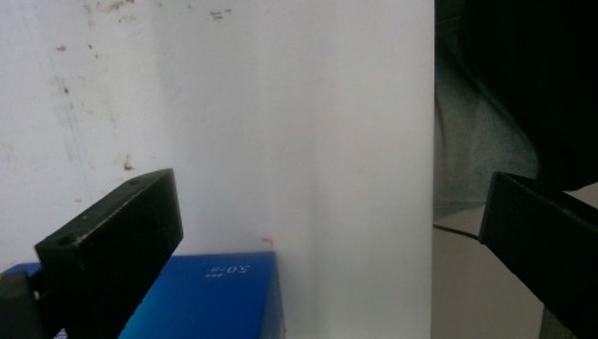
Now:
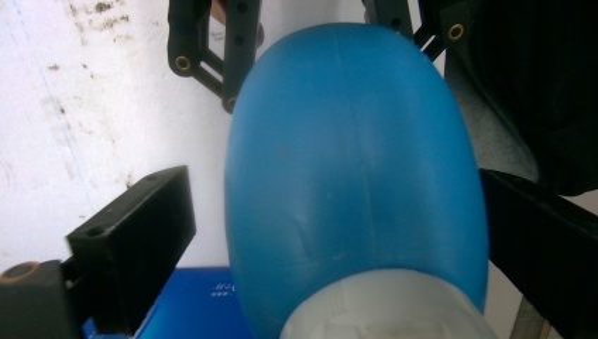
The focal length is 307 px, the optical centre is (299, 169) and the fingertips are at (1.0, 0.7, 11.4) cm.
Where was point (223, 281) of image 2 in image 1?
[218, 265]
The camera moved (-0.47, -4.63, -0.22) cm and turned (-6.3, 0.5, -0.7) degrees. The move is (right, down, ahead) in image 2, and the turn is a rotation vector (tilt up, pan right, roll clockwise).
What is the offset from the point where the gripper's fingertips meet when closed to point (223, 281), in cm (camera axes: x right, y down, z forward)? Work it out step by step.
In image 1: (218, 265)
Lens distortion: small
Corrected for the turn = (218, 265) rotated by (6.3, -0.5, 0.7) degrees = (216, 228)
Parallax in y = 228 − 281 = -53 px
Pixels from centre = 228 − 169 = 59 px
Depth = (focal length × move down − pixels from centre × move ahead) ÷ parallax = (307 × (-4.63) − 59 × (-0.22)) ÷ (-53) = (-1421.41 − (-12.98)) ÷ (-53) = -1408.43 ÷ (-53) = 26.6 cm
Right of the camera = (x − centre x) × depth ÷ focal length = (223 − 299) × 26.6 ÷ 307 = -6.6 cm
Down from the camera = (y − centre y) × depth ÷ focal length = (281 − 169) × 26.6 ÷ 307 = 9.7 cm
Offset = (right, down, depth) − fingertips = (-6.6, 9.7, 26.6) − (1.0, 0.7, 11.4) = (-7.6, 9.0, 15.2) cm
Between the fingers? no
